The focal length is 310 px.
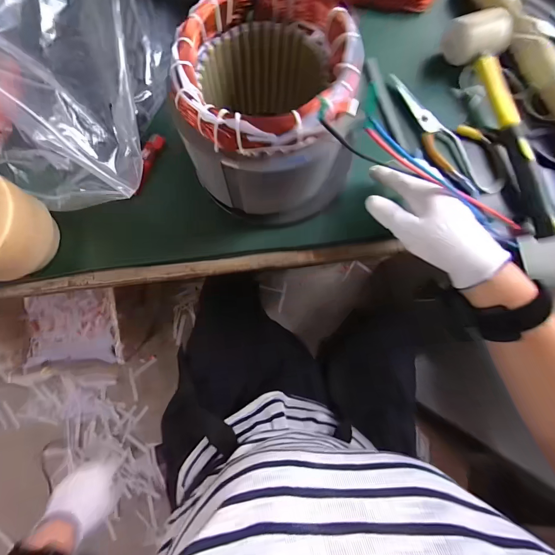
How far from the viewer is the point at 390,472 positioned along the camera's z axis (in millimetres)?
250

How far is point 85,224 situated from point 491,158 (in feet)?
1.764

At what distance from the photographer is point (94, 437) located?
1.111m

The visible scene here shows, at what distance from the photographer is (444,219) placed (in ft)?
0.911

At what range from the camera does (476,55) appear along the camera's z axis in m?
0.377

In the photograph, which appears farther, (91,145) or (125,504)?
(125,504)

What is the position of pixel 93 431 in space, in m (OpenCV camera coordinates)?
(-0.675, 0.558, 1.109)

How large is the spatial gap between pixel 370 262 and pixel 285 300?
363mm

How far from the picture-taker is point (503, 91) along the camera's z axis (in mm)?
374

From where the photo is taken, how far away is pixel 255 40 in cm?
25.5

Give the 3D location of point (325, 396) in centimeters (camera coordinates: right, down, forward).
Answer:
(7.3, 18.5, 50.4)

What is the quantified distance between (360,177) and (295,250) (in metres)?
0.117

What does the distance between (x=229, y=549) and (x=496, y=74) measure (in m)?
0.535

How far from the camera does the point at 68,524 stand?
0.357 metres

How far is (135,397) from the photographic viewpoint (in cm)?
112.2

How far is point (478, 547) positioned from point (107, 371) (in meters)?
1.180

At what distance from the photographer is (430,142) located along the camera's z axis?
0.386 meters

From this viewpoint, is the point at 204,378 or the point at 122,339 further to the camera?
the point at 122,339

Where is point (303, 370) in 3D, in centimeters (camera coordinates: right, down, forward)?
(4.6, 17.1, 58.8)

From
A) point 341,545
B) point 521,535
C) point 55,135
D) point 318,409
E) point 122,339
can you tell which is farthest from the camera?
point 122,339

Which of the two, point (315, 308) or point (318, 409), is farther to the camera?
point (315, 308)

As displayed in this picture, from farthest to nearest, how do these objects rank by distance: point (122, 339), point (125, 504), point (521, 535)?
1. point (125, 504)
2. point (122, 339)
3. point (521, 535)

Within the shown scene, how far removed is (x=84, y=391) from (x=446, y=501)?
1236 mm
